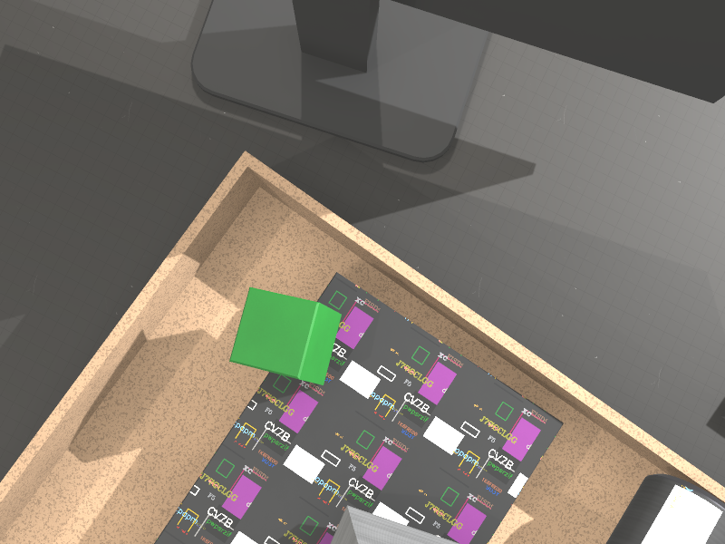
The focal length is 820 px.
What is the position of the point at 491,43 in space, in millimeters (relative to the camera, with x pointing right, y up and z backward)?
(105, 186, -665)

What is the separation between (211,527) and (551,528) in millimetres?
257

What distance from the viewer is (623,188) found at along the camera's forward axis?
2.148ft

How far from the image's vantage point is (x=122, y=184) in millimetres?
651

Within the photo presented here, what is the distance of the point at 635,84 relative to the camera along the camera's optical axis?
663 millimetres

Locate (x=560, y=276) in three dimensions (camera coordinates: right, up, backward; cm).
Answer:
(15.7, -0.3, -64.7)

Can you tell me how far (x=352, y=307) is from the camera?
23.03 inches

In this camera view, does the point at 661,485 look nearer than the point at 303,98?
Yes

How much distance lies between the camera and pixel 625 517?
556mm

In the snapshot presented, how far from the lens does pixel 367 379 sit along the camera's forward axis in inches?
22.84

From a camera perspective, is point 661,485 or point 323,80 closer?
point 661,485

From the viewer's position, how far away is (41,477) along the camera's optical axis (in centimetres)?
61.0

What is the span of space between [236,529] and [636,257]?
370 millimetres

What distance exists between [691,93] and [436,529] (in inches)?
13.73

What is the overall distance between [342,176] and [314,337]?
16.6 cm

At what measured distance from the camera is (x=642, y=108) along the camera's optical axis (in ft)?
2.17

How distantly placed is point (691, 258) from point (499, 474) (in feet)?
0.78

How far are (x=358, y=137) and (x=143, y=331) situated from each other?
0.22 m

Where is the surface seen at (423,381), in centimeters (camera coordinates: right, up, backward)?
(4.3, -7.8, -58.0)

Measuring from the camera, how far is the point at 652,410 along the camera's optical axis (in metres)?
0.64
